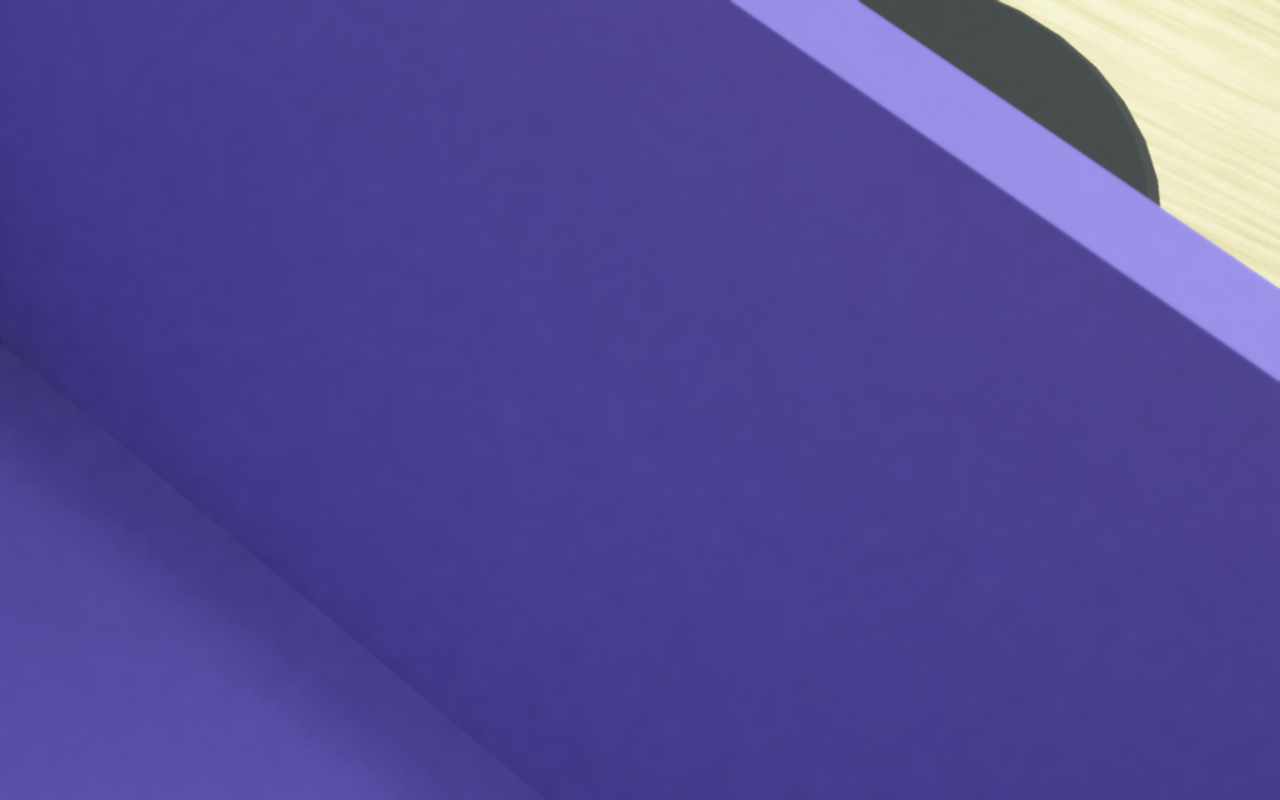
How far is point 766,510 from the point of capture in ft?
1.31

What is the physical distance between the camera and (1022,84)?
46.4 cm

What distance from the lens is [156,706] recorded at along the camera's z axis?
533 mm

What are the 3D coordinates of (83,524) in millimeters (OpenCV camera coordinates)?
(-92, 21, 552)

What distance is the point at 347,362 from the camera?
1.526 ft

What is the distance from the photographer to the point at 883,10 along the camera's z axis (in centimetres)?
47.1

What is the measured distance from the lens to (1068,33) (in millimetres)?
615

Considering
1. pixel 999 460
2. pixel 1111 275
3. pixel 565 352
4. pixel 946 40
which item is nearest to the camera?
pixel 1111 275

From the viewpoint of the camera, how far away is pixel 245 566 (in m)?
0.55

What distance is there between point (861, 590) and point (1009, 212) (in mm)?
87

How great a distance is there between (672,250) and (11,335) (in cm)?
22.0

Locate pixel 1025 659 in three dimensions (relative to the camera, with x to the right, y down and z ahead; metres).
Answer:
(0.044, 0.029, 0.377)

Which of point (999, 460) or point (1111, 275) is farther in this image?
point (999, 460)

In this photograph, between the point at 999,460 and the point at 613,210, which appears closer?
the point at 999,460

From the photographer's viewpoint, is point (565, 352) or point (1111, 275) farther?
point (565, 352)

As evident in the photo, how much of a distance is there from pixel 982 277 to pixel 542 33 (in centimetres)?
6.2

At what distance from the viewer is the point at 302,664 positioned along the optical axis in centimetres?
53.7

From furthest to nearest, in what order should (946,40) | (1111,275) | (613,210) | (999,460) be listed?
(946,40) > (613,210) > (999,460) > (1111,275)

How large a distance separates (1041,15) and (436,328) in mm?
217

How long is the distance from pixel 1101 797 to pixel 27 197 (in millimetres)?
211

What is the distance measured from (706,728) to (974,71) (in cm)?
9.9

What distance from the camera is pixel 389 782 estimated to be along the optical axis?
1.724 ft

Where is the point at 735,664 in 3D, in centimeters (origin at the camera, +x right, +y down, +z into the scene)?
(1.3, 3.5, 43.7)
